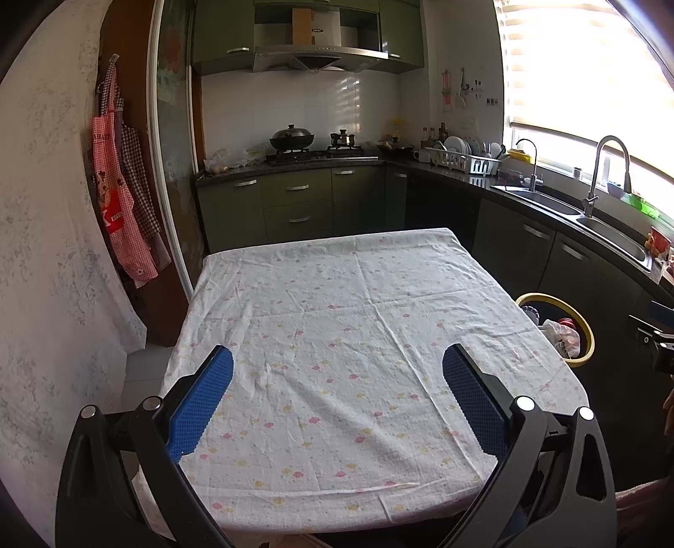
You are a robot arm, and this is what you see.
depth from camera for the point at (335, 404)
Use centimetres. About 26.6 cm
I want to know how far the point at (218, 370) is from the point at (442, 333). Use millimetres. About 333 mm
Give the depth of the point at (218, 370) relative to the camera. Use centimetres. About 9.8 cm
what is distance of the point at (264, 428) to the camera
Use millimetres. About 238 mm
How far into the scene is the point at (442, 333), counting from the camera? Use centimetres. About 35.4 cm
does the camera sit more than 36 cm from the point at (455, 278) Yep
